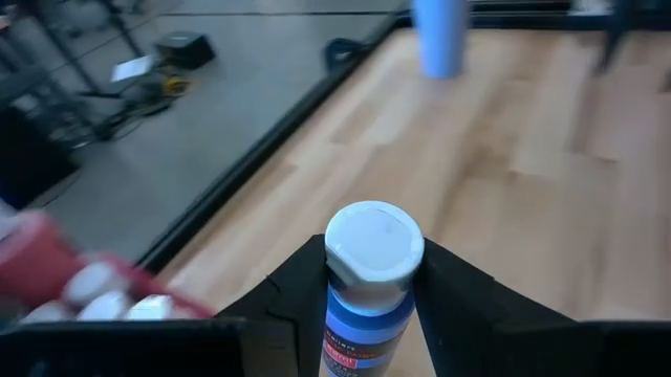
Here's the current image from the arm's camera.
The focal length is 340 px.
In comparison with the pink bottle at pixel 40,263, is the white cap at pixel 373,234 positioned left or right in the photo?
right
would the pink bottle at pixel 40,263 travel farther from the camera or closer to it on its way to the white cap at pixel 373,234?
closer
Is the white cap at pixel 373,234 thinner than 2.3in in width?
yes
